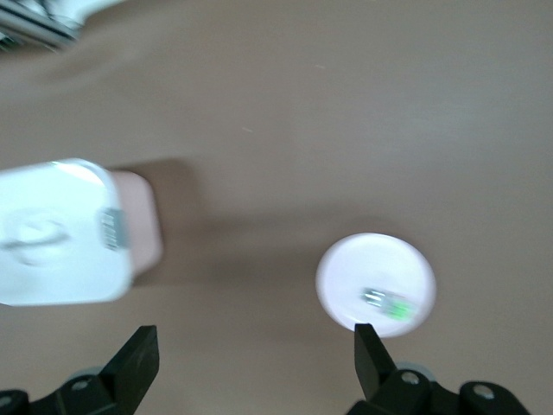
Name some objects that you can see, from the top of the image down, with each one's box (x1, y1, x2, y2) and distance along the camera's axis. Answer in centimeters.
- white plastic container: [0, 159, 162, 305]; 55.2 cm
- white round plate: [316, 233, 435, 337]; 58.3 cm

